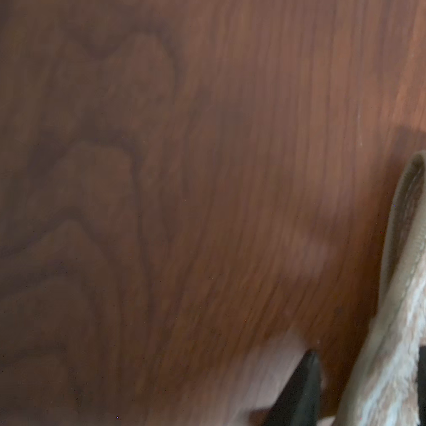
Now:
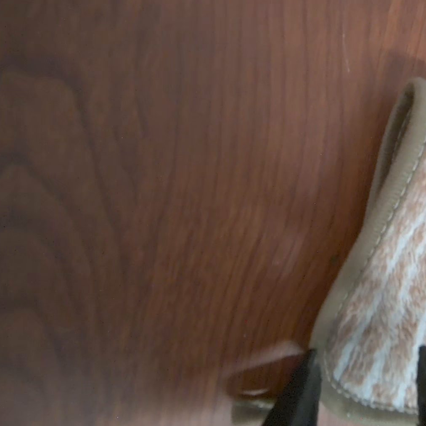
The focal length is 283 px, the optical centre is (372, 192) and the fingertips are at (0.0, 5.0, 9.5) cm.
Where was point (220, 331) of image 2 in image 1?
[230, 379]
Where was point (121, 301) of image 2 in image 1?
[143, 347]
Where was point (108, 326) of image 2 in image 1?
[128, 372]
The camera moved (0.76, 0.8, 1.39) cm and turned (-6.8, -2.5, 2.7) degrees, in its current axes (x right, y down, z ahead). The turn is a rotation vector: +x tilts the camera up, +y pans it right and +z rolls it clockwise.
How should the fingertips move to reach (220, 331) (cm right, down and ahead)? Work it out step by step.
In image 1: (230, 379)
Lens distortion: small
Corrected for the turn = (230, 379) rotated by (6.8, 2.5, -2.7) degrees = (261, 337)
Parallax in x = 261 - 220 = 41 px
Pixels from centre = 261 - 372 = -111 px
Depth = (focal length · move right - pixels from centre · move ahead) / parallax = (283 · 0.76 - (-111) · 1.39) / 41 = (215.08 - (-154.29)) / 41 = 369.37 / 41 = 9.0 cm
Right of the camera ≈ -4.8 cm
Down from the camera ≈ 4.1 cm
From the fingertips = (right, down, depth) - fingertips = (-4.8, 4.1, 9.0) - (0.0, 5.0, 9.5) = (-4.8, -0.9, -0.5) cm
Would the fingertips close on that exact spot? maybe
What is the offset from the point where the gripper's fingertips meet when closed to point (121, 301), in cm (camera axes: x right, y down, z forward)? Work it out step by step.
In image 1: (143, 347)
Lens distortion: small
Corrected for the turn = (143, 347) rotated by (6.8, 2.5, -2.7) degrees = (181, 311)
Parallax in x = 181 - 121 = 60 px
Pixels from centre = 181 - 372 = -191 px
Depth = (focal length · move right - pixels from centre · move ahead) / parallax = (283 · 0.76 - (-191) · 1.39) / 60 = (215.08 - (-265.49)) / 60 = 480.57 / 60 = 8.0 cm
Right of the camera ≈ -7.1 cm
Down from the camera ≈ 2.9 cm
From the fingertips = (right, down, depth) - fingertips = (-7.1, 2.9, 8.0) - (0.0, 5.0, 9.5) = (-7.1, -2.1, -1.5) cm
Would the fingertips close on that exact spot? no
